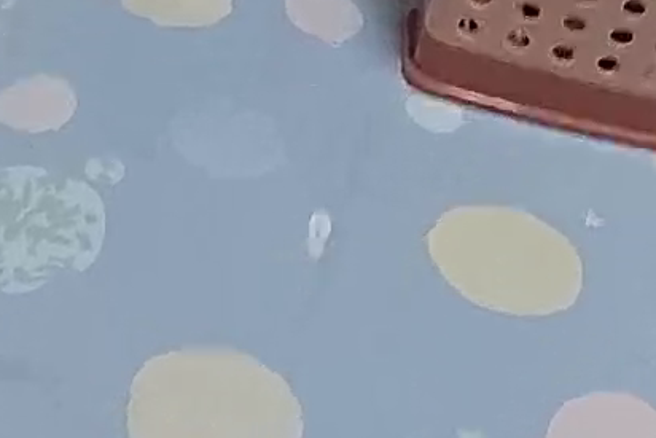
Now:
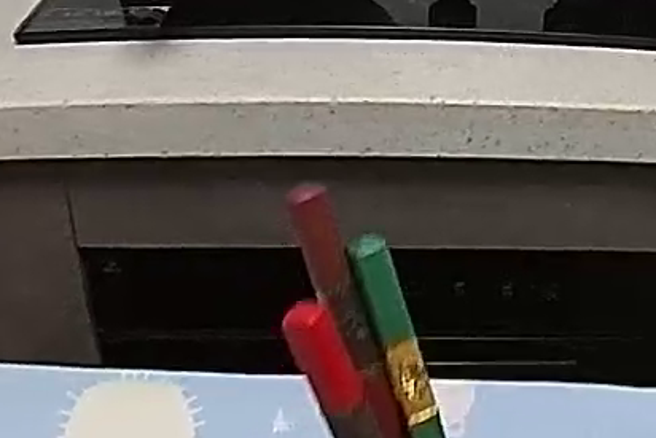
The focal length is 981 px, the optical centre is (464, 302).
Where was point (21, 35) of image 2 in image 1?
out of view
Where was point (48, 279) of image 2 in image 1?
out of view
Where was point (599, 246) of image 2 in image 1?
out of view
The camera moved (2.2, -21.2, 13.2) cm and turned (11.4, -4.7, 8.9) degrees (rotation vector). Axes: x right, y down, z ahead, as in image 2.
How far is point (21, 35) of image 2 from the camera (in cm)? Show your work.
Same point in image 1: out of view, so can't triangulate
Estimated depth ≈ 65.4 cm
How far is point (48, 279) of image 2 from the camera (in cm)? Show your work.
Same point in image 1: out of view, so can't triangulate
Estimated depth ≈ 67.7 cm
